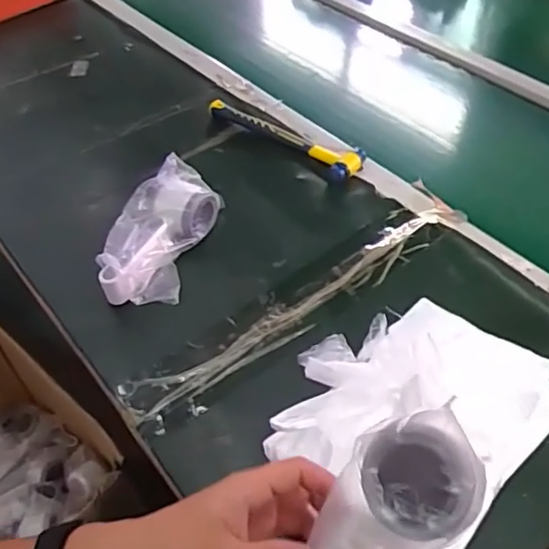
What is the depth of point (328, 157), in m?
0.779
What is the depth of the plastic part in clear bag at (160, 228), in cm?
63.5
